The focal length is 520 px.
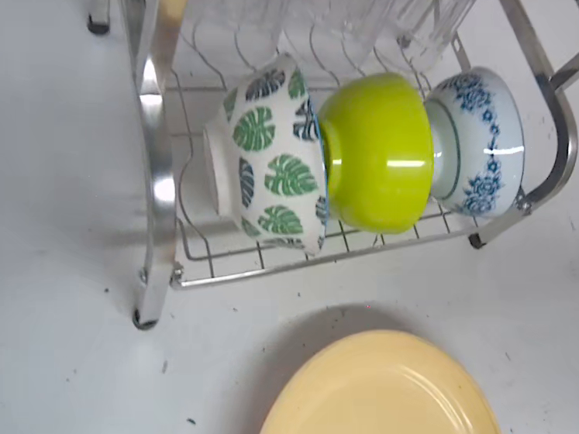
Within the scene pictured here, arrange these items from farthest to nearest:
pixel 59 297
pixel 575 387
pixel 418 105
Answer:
pixel 575 387, pixel 59 297, pixel 418 105

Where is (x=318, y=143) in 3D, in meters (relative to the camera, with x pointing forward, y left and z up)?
(0.290, -0.018, 0.039)

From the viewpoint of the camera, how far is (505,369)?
45.6cm

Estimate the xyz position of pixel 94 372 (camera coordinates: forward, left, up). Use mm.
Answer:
(358, 117, -89)

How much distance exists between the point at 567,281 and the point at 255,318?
13.54 inches

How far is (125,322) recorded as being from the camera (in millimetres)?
374

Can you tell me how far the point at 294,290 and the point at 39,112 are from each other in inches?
8.71

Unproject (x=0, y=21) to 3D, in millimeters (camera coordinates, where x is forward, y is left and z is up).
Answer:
(425, 212, 139)

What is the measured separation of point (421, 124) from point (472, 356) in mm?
224

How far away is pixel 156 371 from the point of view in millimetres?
368

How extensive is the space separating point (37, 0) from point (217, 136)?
23.3 cm

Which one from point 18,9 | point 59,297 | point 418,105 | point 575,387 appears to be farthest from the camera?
point 575,387

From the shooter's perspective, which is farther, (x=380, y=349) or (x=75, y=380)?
(x=380, y=349)

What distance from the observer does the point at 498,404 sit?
440 mm

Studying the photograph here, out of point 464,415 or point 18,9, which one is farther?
point 18,9

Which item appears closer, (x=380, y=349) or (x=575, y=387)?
(x=380, y=349)

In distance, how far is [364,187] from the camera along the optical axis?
335mm

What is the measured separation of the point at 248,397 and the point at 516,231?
0.322m

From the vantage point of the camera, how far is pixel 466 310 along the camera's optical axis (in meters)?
0.466

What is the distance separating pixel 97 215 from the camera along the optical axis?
1.292 feet

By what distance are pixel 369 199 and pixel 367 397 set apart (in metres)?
0.136

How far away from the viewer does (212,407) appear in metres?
0.370

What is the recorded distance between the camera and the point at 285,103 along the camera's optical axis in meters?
0.296
